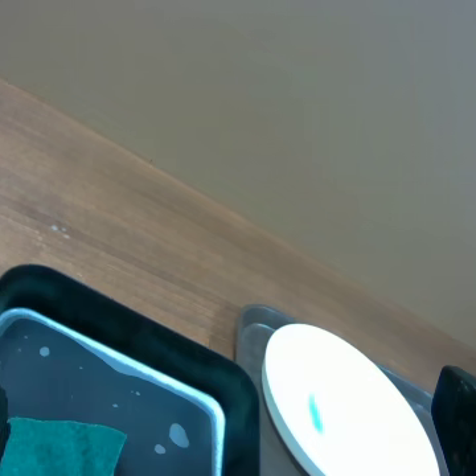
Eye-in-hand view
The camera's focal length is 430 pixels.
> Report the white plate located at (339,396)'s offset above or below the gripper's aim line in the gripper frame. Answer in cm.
24.4cm down
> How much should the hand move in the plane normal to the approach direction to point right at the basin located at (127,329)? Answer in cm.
6.4cm left and 11.4cm down
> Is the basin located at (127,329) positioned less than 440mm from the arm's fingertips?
yes
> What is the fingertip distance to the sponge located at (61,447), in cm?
15.5cm
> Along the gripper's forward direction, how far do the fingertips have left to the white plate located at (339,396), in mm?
232mm
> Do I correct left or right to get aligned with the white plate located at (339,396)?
right
